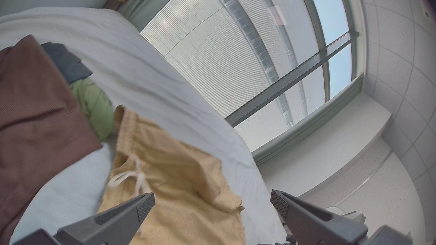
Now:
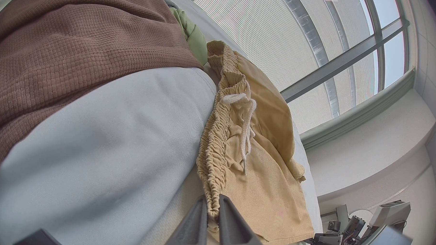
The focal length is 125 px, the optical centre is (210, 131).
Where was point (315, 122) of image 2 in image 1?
[268, 137]
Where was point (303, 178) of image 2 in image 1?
[240, 208]
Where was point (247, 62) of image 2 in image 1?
[146, 127]
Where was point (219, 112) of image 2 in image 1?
[107, 193]
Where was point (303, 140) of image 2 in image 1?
[256, 156]
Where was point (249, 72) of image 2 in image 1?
[147, 140]
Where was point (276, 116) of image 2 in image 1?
[186, 171]
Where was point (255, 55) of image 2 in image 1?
[203, 82]
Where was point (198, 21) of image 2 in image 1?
[131, 63]
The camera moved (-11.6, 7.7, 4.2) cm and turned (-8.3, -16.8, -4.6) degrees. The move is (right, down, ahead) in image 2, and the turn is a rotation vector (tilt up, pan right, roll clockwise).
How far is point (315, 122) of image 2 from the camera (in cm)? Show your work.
Same point in image 1: (268, 137)
Lens distortion: too large to triangulate
Depth by eye ≈ 145.9 cm
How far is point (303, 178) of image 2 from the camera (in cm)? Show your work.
Same point in image 1: (240, 208)
Lens distortion: too large to triangulate
Depth by eye ≈ 37.4 cm
